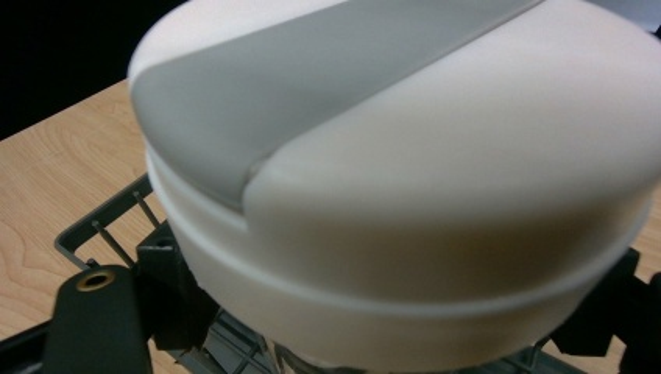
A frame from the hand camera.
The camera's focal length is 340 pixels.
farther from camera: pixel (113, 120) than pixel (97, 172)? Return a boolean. true
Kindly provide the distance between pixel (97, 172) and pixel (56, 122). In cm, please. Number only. 13.2
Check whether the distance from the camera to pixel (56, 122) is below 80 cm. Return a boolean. true
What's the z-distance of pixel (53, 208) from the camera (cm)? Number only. 29.3
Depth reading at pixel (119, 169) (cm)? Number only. 32.6
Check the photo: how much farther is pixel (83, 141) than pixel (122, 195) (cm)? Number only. 21.1
